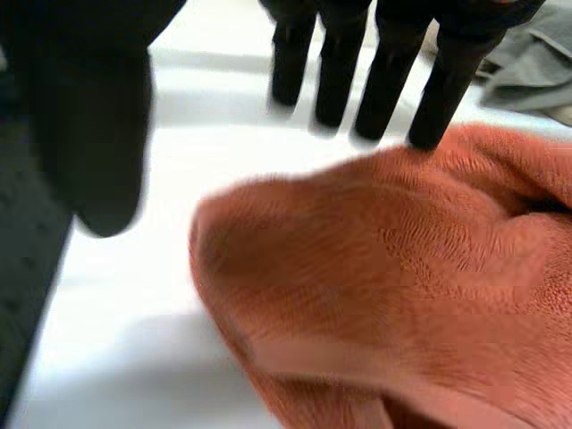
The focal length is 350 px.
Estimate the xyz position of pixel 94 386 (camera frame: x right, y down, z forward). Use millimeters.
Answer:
(-109, 101, 201)

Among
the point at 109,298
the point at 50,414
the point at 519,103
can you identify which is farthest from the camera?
the point at 519,103

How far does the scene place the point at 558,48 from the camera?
46.9cm

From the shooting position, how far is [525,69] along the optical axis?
18.81 inches

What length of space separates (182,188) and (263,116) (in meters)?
0.15

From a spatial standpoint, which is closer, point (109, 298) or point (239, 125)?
point (109, 298)

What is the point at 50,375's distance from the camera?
20.4 cm

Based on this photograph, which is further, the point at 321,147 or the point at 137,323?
the point at 321,147

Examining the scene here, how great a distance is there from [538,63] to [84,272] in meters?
0.59

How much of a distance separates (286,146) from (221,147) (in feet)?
0.23

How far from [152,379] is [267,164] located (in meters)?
0.22

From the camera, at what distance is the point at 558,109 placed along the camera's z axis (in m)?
0.47

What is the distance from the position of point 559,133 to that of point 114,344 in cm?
54.9

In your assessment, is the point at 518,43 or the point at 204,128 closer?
the point at 204,128

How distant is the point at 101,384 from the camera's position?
20.2 centimetres

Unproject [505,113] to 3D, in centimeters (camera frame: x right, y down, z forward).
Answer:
(31.0, -13.7, 48.6)

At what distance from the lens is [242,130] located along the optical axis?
394 millimetres

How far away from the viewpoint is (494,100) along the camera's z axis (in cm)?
49.1

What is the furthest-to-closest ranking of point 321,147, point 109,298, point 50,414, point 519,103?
point 519,103
point 321,147
point 109,298
point 50,414

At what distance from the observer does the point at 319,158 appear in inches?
14.51

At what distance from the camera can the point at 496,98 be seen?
491 mm

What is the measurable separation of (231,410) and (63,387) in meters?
0.10

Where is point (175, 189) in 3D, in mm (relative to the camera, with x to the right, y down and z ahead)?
(-97, -20, 318)
